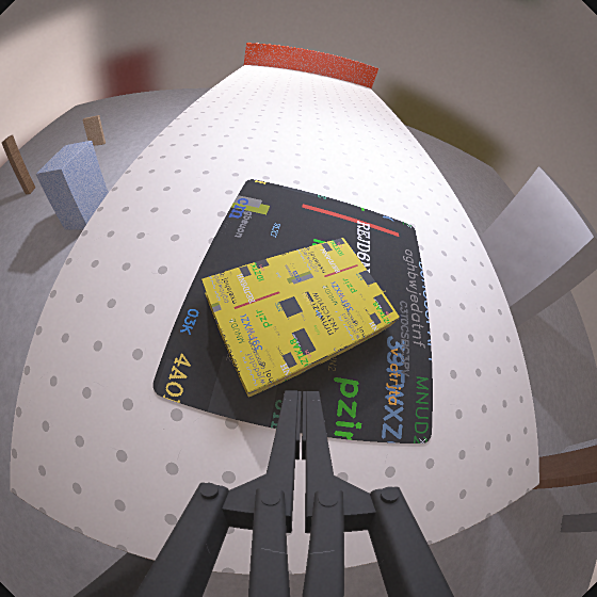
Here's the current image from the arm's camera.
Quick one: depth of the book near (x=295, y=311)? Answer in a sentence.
I'd say 27.3 centimetres.
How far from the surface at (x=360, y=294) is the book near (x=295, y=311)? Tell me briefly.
About 8.5 centimetres.
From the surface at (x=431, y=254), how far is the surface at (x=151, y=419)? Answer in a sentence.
I get 49.0 centimetres.
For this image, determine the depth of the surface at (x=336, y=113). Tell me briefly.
About 73.2 centimetres from the camera.
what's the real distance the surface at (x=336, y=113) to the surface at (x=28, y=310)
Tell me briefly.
Just about 196.6 centimetres.
